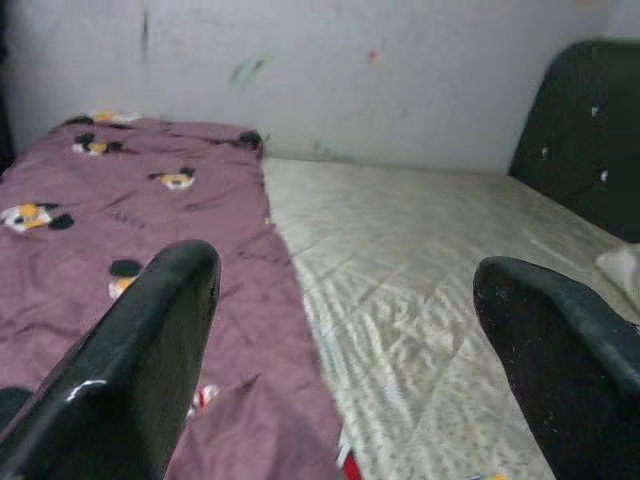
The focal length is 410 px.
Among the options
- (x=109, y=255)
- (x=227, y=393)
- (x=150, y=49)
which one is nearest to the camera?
(x=227, y=393)

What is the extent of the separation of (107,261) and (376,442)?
0.534m

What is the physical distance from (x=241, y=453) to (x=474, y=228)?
3.155 feet

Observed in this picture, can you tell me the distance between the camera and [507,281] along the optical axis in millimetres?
88

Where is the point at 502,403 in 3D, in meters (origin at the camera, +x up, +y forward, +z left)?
(-0.242, 0.599, -0.265)

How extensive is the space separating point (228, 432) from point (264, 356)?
0.162m

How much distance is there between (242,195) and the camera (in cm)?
101.7

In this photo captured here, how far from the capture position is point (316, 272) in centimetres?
82.8

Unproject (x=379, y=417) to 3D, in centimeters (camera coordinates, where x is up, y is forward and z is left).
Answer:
(-23.9, 54.4, -7.6)

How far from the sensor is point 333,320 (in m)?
0.707

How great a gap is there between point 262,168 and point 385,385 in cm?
88.7

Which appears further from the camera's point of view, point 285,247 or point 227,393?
point 285,247

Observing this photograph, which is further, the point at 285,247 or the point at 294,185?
the point at 294,185

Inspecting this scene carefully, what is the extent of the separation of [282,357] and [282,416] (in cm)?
14.6

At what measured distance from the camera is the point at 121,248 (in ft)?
2.479

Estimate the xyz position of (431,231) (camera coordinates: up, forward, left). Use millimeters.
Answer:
(21, 1093, -292)

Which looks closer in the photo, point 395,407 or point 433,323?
point 395,407

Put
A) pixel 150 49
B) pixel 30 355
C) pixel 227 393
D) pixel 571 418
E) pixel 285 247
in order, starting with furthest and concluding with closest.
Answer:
1. pixel 150 49
2. pixel 285 247
3. pixel 30 355
4. pixel 227 393
5. pixel 571 418

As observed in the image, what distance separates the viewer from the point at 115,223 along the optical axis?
32.48 inches

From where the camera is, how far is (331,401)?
523 millimetres

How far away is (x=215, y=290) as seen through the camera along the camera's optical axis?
4.04 inches

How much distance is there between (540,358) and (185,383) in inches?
2.70

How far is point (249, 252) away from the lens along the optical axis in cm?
80.5
